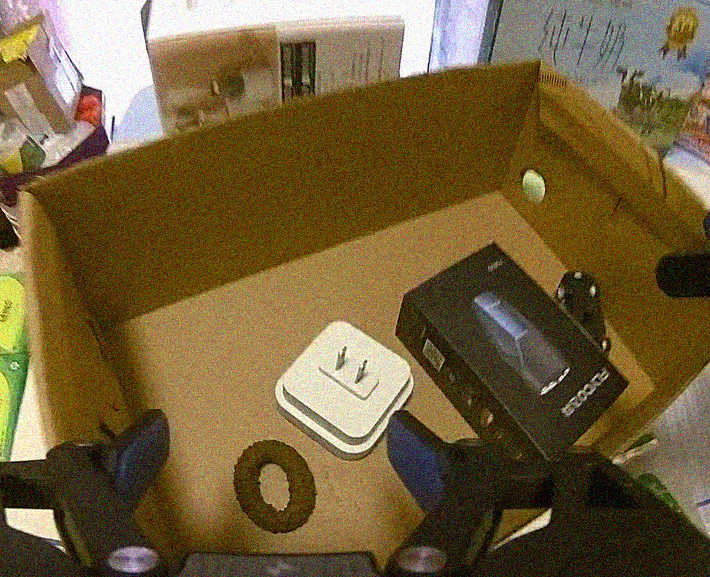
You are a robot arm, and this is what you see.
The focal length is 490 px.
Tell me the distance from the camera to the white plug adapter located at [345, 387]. Approx. 24.9 cm.
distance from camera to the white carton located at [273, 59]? Approx. 30.1 cm.
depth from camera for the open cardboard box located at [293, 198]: Approx. 28.2 cm.
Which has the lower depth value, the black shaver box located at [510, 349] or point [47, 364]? Point [47, 364].
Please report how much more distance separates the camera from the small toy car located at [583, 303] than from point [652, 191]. Approx. 5.3 cm.
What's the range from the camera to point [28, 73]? Approx. 61.1 cm.
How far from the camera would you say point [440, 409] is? Approx. 27.5 cm.
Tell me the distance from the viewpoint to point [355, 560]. Approx. 6.0 cm.
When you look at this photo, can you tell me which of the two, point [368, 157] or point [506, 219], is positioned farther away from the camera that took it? Point [506, 219].
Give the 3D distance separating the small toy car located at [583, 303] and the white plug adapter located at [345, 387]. Approx. 17.3 cm.
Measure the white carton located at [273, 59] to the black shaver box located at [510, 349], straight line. Approx. 23.4 cm.
